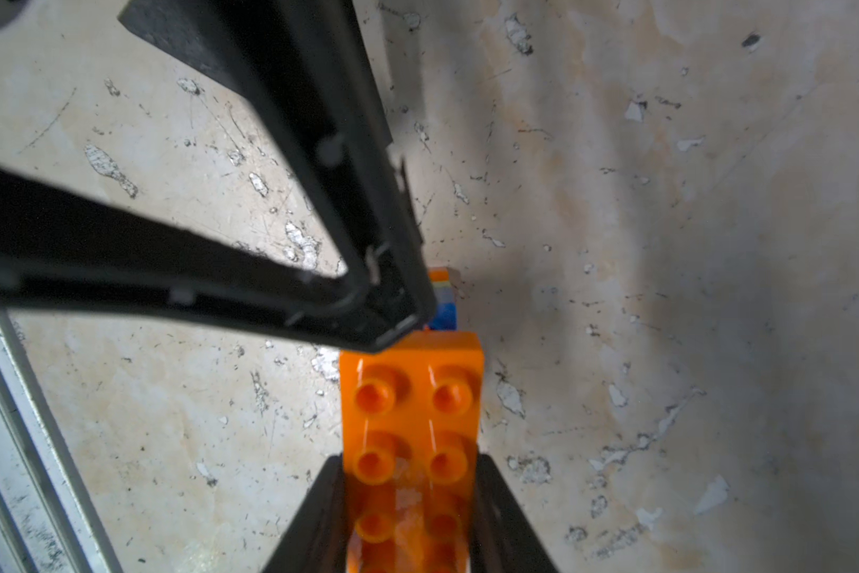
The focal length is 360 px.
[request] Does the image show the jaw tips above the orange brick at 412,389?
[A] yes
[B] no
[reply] B
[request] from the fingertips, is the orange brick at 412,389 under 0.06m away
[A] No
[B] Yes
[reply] B
